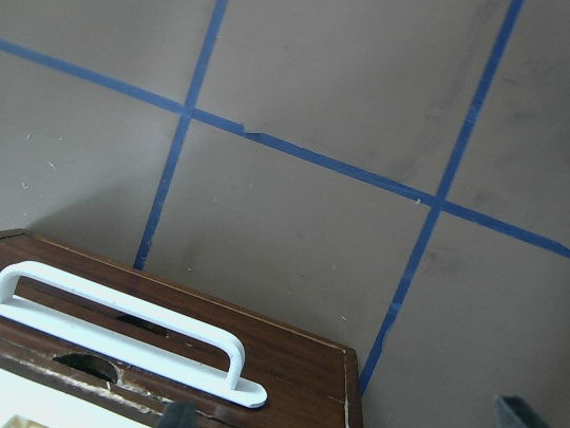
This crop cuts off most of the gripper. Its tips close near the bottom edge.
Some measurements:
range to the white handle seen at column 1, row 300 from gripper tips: 255 mm
